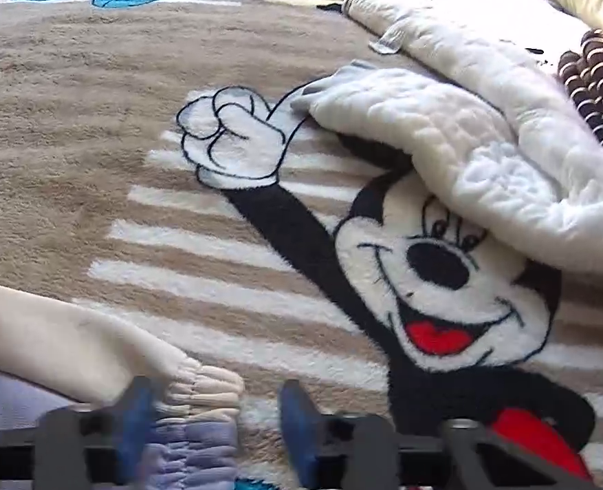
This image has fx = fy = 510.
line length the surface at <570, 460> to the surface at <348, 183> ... 162mm
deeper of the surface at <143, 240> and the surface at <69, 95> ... The surface at <69, 95>
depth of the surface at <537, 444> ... 171mm
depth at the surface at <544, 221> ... 219mm
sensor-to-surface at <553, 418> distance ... 179mm
